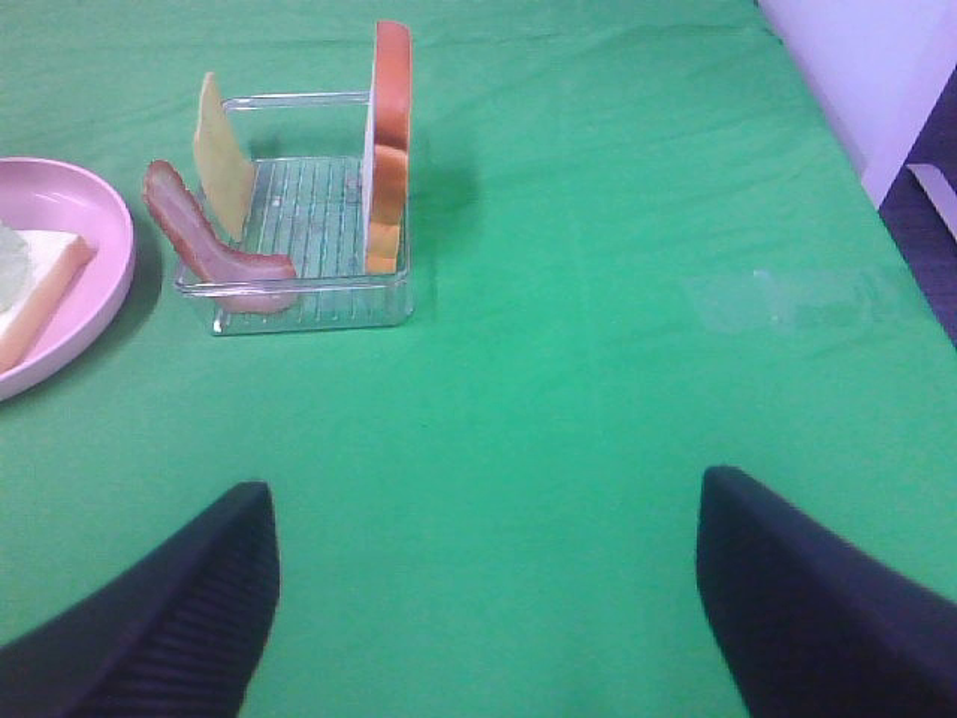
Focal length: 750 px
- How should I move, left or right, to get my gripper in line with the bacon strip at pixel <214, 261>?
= left
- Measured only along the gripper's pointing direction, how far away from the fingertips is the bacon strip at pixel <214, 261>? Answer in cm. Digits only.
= 34.3
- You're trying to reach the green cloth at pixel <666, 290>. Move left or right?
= right
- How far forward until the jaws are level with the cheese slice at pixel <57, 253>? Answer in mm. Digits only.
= 366
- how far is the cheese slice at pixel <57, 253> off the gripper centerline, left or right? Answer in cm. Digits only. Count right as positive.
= -25.7
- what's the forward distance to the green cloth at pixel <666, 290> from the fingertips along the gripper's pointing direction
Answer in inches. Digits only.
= 14.1
